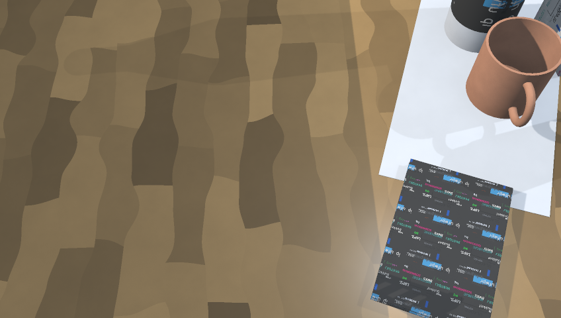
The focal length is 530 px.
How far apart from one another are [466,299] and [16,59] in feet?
2.228

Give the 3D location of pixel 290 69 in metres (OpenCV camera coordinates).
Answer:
(0.014, -0.124, 0.745)

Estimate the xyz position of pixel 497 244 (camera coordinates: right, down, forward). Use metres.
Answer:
(0.244, 0.096, 0.601)

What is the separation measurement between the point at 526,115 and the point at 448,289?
22.3cm

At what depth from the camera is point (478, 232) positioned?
1.999 ft

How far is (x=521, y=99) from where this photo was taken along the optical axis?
2.148 ft

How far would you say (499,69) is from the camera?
24.75 inches

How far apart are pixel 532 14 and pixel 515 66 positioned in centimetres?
11.1

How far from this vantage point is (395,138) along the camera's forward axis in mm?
685

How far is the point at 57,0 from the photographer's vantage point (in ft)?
2.710

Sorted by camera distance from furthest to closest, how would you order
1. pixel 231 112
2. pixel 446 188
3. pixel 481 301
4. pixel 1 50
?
1. pixel 1 50
2. pixel 231 112
3. pixel 446 188
4. pixel 481 301

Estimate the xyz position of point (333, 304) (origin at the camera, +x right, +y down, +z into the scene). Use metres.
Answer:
(0.058, 0.159, 0.587)

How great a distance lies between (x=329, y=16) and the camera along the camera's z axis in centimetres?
79.0

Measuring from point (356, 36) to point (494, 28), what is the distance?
0.192 metres

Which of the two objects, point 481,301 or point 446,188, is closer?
point 481,301

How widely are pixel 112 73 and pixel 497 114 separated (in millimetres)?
524

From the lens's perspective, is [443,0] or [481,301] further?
[443,0]

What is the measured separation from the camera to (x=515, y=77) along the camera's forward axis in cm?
62.3

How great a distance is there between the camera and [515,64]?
28.42 inches

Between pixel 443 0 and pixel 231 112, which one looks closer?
pixel 231 112

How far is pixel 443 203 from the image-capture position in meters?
0.628

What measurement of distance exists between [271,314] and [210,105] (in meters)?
0.290

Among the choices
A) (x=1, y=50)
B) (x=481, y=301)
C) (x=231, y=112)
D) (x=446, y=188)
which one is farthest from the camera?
(x=1, y=50)
